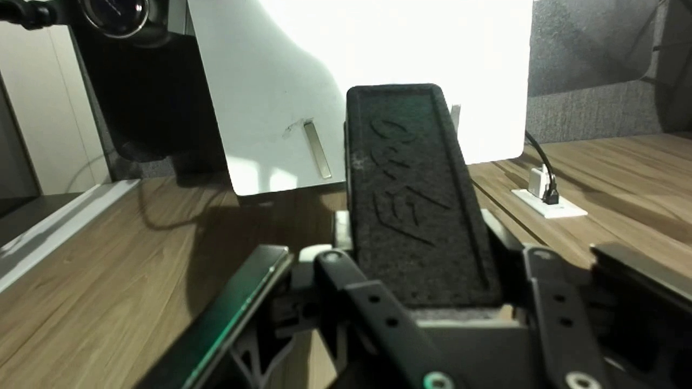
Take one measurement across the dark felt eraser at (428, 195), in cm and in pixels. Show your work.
Real size ≈ 5.0 cm
Edge pixels: (350, 215), (473, 185)
Size in the image = √((473 − 350)² + (215 − 185)²) = 127 px
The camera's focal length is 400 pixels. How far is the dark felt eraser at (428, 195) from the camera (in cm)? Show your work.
Distance = focal length × real size ÷ size in the image = 400 × 5.0 ÷ 127 = 15.7 cm
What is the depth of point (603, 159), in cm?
102.8
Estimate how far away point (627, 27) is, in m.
0.413
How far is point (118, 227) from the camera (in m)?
0.922
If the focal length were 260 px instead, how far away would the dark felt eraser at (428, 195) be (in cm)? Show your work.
Distance = focal length × real size ÷ size in the image = 260 × 5.0 ÷ 127 = 10.2 cm
